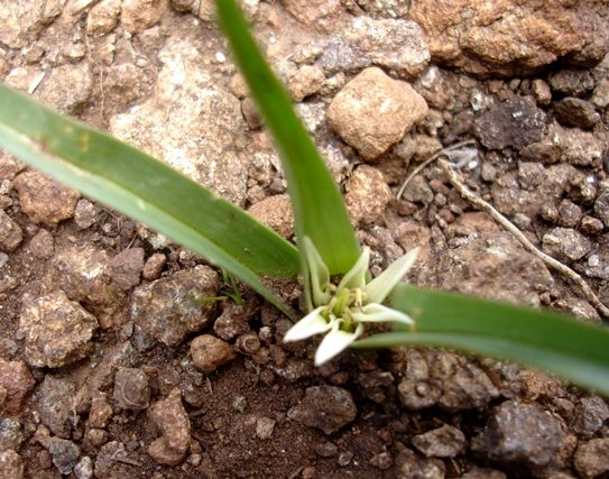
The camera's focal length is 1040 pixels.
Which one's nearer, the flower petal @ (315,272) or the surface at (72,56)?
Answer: The flower petal @ (315,272).
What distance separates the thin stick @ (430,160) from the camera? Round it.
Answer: 23 centimeters.
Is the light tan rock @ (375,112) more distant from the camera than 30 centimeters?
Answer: No.
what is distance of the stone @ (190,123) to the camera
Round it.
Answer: 22 centimeters.
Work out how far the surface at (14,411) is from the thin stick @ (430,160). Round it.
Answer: 10 centimeters.
